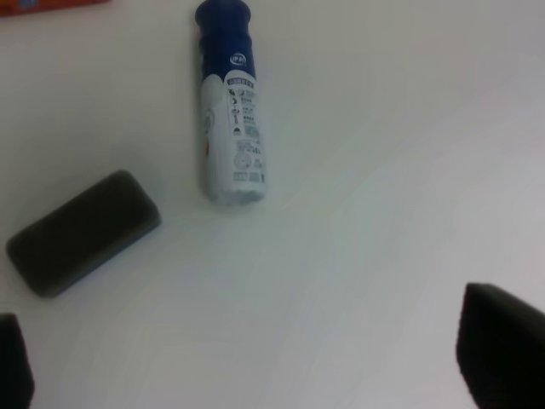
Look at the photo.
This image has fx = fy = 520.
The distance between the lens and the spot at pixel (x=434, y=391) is 41.7 centimetres.
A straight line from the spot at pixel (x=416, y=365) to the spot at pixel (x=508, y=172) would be 19.1 centimetres long.
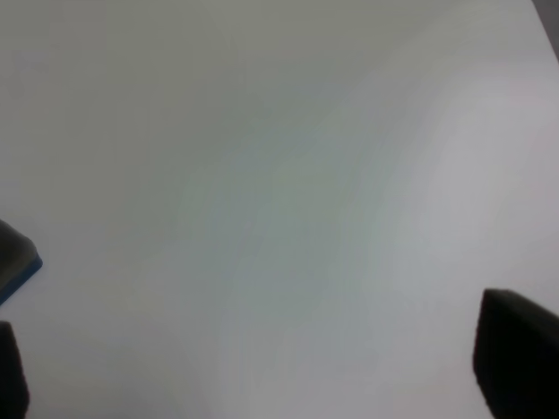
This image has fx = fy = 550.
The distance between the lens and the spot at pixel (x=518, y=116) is 52.5 centimetres.
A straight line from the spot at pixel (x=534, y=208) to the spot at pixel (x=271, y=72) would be 27.1 centimetres long.
